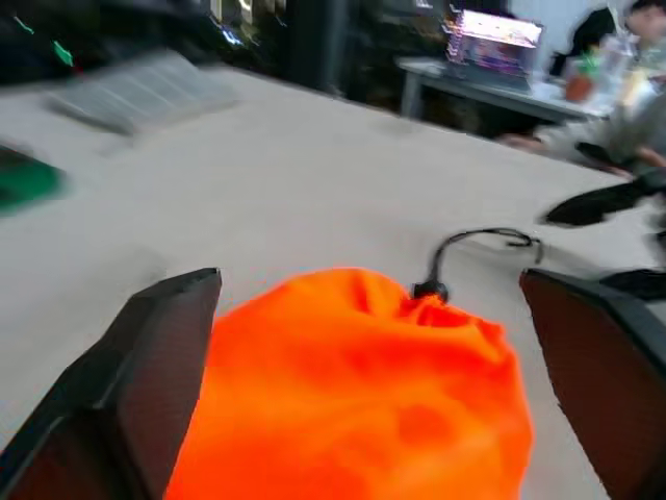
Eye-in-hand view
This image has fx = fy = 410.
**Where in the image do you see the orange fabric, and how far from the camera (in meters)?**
[354, 396], 0.16 m

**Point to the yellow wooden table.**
This photo doesn't show any yellow wooden table.

